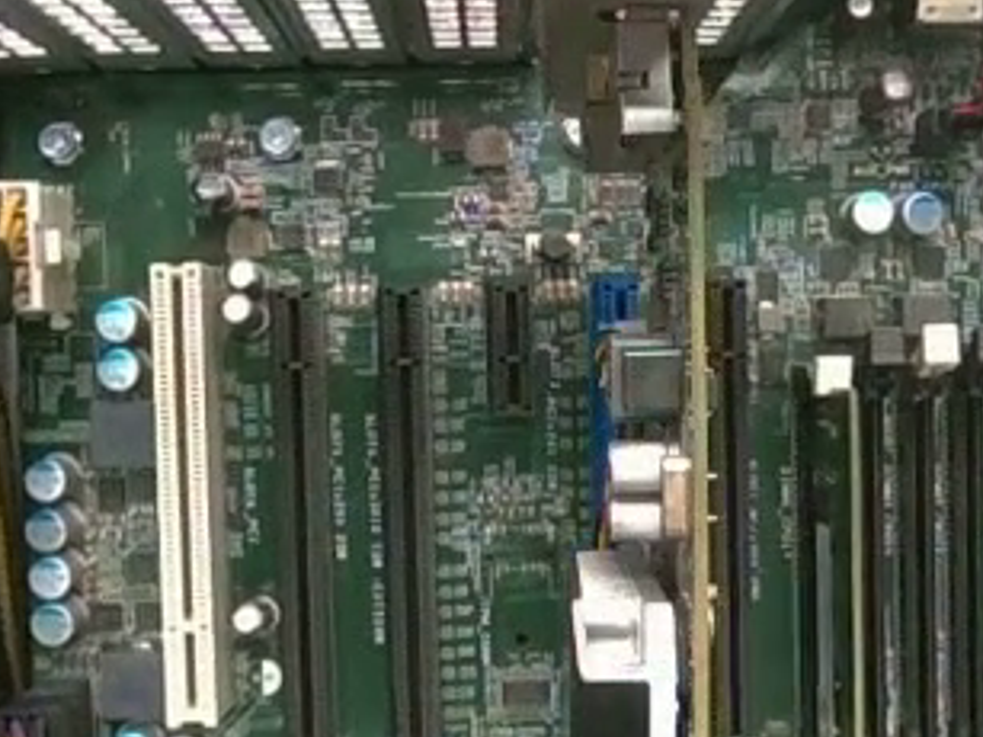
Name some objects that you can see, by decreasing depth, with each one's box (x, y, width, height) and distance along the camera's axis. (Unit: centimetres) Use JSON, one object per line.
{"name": "cylindrical capacitor", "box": [897, 189, 51, 48], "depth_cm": 24.5}
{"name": "cylindrical capacitor", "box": [842, 189, 55, 51], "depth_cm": 24.3}
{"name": "cylindrical capacitor", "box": [29, 599, 57, 51], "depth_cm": 23.7}
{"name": "cylindrical capacitor", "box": [26, 554, 51, 48], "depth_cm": 23.6}
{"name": "cylindrical capacitor", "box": [22, 452, 58, 54], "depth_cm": 23.6}
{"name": "cylindrical capacitor", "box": [22, 503, 64, 51], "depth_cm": 23.6}
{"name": "cylindrical capacitor", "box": [93, 295, 54, 51], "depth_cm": 23.5}
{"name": "cylindrical capacitor", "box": [93, 346, 54, 51], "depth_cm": 23.5}
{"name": "white PCI slot", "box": [147, 263, 84, 464], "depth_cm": 23.1}

